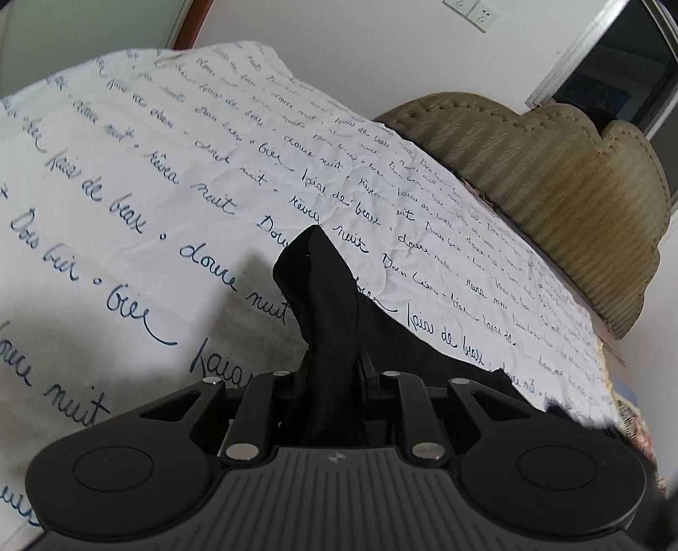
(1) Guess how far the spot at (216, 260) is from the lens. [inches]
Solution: about 8.4 inches
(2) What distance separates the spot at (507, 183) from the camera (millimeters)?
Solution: about 991 millimeters
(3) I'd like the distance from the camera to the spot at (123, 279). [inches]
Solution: about 6.3 inches
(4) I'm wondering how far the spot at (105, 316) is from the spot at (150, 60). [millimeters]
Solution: about 397 millimeters
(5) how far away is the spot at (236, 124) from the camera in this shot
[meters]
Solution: about 0.337 meters
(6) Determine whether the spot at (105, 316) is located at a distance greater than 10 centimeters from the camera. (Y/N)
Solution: Y
